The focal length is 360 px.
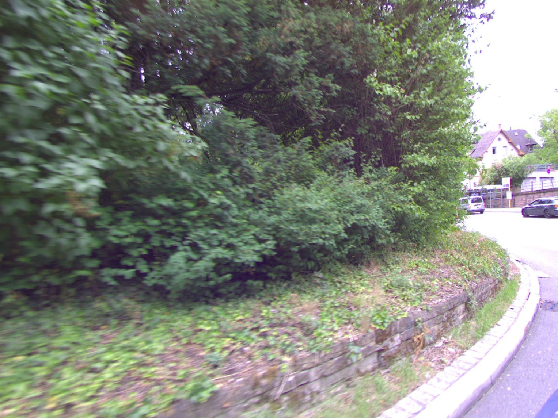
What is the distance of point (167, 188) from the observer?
3.18m

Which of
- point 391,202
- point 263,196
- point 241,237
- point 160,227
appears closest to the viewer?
point 160,227

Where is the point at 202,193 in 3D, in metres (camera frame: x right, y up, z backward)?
(-0.66, 0.13, -3.13)

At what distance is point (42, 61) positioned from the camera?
214 centimetres

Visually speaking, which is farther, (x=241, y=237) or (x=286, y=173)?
(x=286, y=173)

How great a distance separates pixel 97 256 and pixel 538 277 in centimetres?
884

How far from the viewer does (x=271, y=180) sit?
3.93 meters

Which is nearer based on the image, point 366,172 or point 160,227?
point 160,227

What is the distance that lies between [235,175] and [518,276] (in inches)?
256

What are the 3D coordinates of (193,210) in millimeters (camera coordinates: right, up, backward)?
(-753, -13, -3219)

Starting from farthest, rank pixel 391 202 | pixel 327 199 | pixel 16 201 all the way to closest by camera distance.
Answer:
1. pixel 391 202
2. pixel 327 199
3. pixel 16 201

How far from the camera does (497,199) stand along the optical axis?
147ft

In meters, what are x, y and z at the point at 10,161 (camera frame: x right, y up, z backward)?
(-1.50, 0.25, -2.02)

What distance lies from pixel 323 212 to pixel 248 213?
0.82 m

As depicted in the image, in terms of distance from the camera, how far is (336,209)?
423 cm

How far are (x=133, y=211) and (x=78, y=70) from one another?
121 centimetres

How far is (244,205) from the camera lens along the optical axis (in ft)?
12.1

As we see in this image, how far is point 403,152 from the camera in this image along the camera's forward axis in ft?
20.5

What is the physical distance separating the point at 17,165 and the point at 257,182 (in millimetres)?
2151

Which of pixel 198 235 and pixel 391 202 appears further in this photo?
pixel 391 202

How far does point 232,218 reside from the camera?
3.23 m

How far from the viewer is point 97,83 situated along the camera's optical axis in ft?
8.06

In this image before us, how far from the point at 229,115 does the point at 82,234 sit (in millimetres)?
1510
